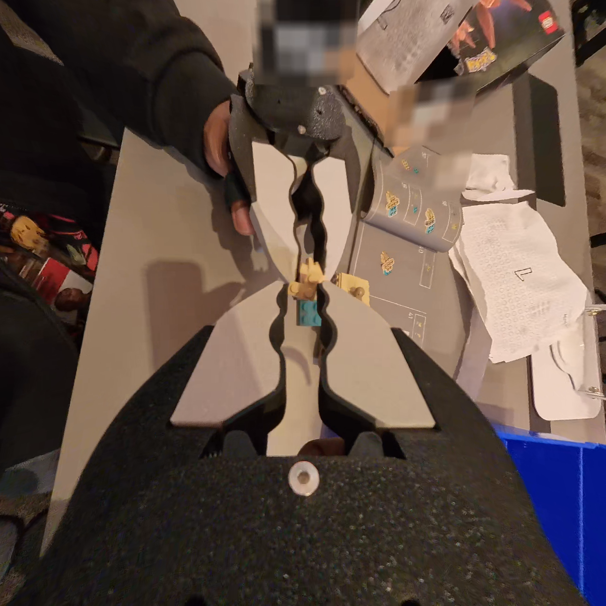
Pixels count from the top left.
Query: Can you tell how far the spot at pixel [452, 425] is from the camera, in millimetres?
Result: 64 mm
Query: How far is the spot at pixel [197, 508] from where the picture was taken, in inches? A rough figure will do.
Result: 2 in
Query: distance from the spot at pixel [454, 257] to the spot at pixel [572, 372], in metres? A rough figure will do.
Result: 0.28 m
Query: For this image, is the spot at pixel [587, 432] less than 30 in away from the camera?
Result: Yes
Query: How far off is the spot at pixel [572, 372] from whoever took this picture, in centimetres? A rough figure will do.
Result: 41 cm
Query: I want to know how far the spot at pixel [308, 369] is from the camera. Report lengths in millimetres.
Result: 285 mm
